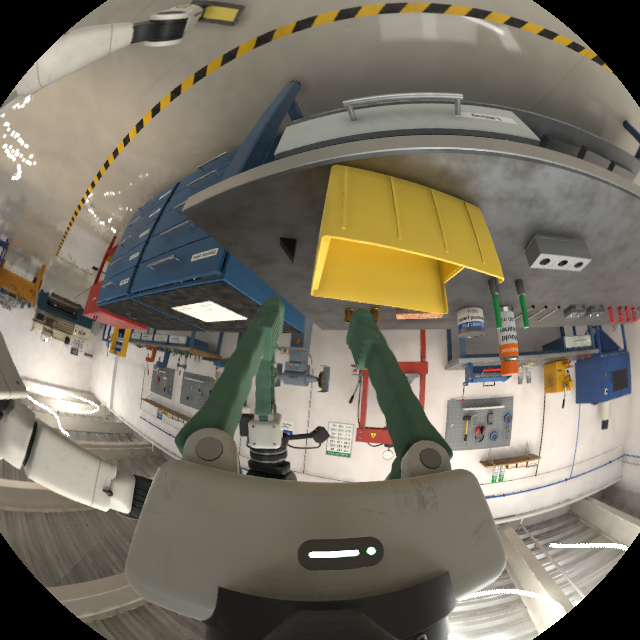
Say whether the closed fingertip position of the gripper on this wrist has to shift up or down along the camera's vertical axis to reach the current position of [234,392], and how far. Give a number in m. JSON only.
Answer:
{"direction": "down", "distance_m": 0.028}

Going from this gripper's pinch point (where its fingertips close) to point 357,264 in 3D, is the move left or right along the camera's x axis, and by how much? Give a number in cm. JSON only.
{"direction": "right", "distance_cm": 6.4}

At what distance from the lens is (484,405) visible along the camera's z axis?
2106 millimetres

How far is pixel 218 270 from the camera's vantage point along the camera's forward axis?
0.58 m

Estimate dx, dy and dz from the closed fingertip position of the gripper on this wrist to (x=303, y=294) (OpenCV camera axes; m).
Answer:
(-0.045, -0.076, 0.490)

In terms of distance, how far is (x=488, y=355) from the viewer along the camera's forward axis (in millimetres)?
1720

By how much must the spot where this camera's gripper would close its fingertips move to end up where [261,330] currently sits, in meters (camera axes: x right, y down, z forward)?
(-0.032, 0.004, -0.042)

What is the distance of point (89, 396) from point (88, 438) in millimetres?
3731

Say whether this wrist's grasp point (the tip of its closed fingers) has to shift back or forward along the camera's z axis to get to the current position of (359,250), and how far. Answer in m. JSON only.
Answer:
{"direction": "forward", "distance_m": 0.197}

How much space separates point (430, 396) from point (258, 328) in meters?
2.77

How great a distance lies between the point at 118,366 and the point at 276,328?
7640 mm

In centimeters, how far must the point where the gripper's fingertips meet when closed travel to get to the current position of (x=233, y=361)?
8.4

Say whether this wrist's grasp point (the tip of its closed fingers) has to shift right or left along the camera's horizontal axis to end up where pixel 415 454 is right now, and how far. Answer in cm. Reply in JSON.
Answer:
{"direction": "right", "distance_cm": 3.7}

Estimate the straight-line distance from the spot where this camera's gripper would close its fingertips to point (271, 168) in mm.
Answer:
245

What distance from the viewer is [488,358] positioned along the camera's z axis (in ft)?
5.52

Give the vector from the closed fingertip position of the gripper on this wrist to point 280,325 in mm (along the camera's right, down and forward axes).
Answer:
(-26, 2, -8)

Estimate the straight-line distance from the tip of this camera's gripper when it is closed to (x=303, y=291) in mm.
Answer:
478

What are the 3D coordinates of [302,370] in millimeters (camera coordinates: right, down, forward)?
(-184, 532, 2394)

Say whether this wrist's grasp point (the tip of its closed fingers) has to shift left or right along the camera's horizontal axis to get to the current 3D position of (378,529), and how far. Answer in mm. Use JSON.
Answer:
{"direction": "right", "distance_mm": 17}

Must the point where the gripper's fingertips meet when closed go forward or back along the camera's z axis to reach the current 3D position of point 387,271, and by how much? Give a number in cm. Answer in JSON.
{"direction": "forward", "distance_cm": 19.3}
